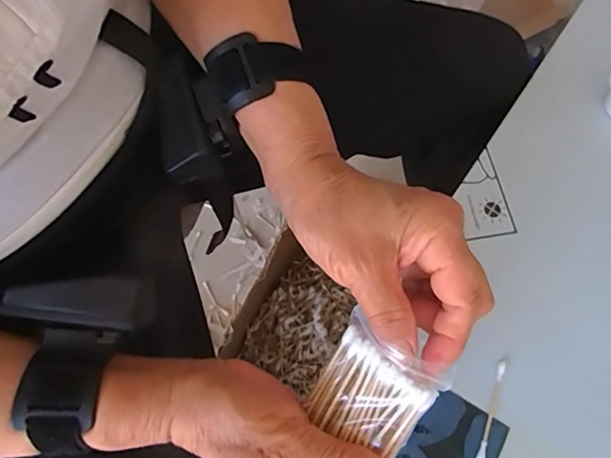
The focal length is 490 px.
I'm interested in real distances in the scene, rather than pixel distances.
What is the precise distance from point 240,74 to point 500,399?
27.6 cm

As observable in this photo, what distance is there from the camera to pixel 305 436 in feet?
0.753

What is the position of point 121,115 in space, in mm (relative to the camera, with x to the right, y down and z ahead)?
(-104, -64, 293)

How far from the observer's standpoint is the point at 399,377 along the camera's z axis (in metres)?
0.231

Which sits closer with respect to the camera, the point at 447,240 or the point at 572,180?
the point at 447,240

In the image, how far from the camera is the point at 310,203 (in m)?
0.236

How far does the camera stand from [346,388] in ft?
0.801

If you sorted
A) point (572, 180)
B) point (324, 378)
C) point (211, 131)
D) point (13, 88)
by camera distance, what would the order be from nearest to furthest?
point (13, 88)
point (324, 378)
point (211, 131)
point (572, 180)

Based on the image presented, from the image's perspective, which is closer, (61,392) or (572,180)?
(61,392)

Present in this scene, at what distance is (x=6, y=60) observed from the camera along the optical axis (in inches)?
7.03

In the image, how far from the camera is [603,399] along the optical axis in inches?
13.17

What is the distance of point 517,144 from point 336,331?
41.5 cm

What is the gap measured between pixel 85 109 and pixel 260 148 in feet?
0.323

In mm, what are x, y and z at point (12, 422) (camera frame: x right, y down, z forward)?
(-132, 88, 230)

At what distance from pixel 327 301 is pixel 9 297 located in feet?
1.767

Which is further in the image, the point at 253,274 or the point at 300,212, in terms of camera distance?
the point at 253,274

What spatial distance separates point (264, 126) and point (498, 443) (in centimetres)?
26.1

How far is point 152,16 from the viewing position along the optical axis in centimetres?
31.4

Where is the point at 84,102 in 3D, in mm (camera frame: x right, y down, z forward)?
(-117, -67, 277)

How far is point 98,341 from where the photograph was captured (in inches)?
10.27

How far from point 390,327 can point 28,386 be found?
17.2 centimetres

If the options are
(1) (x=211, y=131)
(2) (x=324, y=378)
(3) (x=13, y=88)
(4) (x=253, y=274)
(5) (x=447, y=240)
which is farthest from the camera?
(4) (x=253, y=274)

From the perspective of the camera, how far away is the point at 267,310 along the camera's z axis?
761mm
